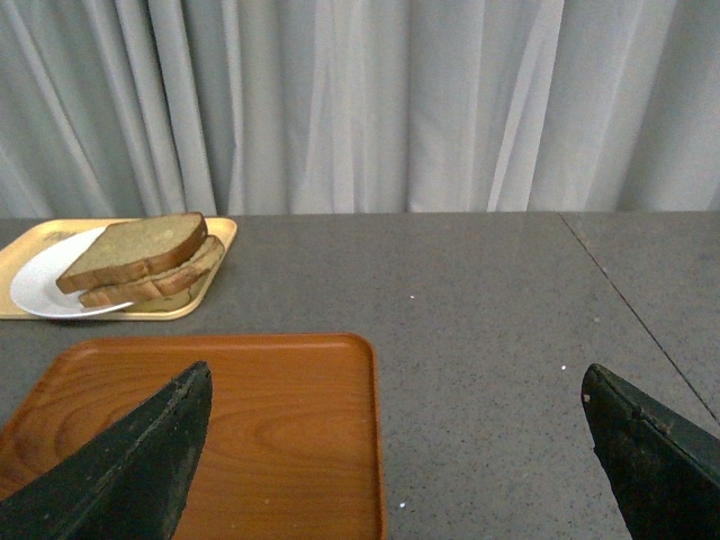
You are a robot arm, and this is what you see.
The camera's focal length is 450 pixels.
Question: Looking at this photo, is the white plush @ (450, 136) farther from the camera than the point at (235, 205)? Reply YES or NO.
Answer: No white plush in view, so I can't say.

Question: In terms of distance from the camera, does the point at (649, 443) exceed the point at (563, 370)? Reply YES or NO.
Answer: NO

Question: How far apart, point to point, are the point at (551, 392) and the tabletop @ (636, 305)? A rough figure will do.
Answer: The vector from the point at (551, 392) to the tabletop @ (636, 305) has a length of 0.19 m.

